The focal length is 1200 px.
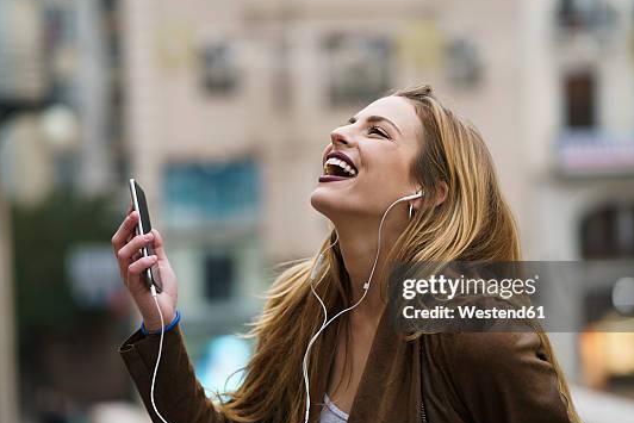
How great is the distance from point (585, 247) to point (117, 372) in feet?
40.6

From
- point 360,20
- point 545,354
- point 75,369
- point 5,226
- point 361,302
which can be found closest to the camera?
point 545,354

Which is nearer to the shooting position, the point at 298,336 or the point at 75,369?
the point at 298,336

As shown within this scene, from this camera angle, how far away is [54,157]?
3473 cm

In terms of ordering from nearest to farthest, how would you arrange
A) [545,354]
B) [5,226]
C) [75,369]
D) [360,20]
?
1. [545,354]
2. [5,226]
3. [360,20]
4. [75,369]

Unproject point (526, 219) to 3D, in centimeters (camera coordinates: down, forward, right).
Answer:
(18, 2546, 444)

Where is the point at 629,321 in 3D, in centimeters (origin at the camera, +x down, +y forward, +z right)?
(36, 389, 102)

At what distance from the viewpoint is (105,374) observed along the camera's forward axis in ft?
101

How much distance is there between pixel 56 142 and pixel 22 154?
2403 cm

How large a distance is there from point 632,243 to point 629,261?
0.80 metres

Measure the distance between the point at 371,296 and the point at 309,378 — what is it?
210 millimetres

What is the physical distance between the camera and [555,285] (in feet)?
8.72

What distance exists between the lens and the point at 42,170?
3595cm

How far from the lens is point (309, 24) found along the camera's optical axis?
81.1ft

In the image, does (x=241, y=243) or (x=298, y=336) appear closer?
(x=298, y=336)

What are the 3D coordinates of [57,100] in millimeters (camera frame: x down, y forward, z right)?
(-1150, 12471, -2690)

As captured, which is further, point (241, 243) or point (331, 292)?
point (241, 243)

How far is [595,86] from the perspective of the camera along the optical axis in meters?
25.9

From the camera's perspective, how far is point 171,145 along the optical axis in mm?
25020

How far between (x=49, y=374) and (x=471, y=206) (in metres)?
29.9

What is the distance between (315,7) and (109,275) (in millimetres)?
7999

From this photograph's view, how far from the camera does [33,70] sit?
38.6 ft

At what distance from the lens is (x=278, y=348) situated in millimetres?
2564
